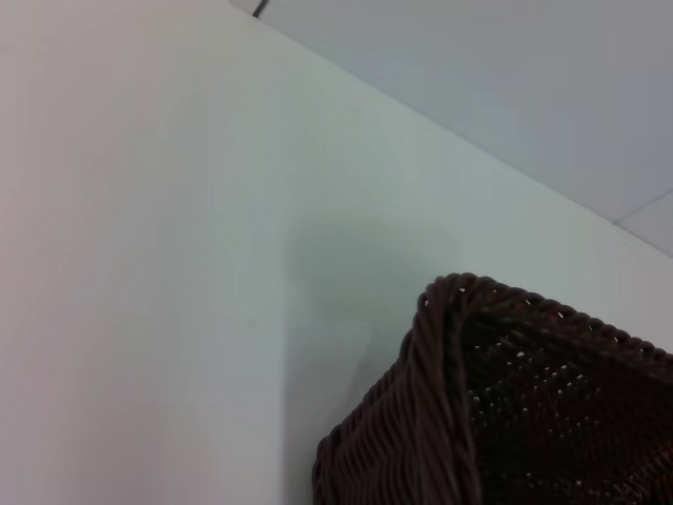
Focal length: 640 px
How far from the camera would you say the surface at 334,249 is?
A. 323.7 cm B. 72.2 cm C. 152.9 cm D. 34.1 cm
D
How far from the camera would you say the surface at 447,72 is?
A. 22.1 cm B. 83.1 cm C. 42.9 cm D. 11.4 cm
C
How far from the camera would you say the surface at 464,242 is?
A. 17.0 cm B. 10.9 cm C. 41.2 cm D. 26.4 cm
C
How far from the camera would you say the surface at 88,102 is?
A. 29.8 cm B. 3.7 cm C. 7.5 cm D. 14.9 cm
A
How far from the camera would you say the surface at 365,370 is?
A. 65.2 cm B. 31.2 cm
B
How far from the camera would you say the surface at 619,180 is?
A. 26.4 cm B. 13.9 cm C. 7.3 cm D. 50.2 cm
D
